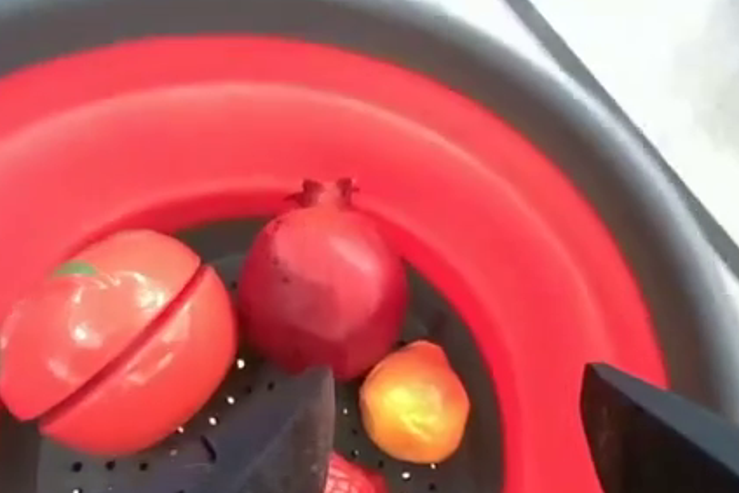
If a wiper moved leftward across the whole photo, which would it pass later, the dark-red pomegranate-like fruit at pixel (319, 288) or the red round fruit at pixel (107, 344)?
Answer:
the red round fruit
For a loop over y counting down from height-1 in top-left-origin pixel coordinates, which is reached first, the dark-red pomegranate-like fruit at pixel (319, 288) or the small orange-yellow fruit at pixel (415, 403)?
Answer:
the small orange-yellow fruit
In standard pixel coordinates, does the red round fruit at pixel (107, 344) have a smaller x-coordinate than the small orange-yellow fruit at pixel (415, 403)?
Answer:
yes
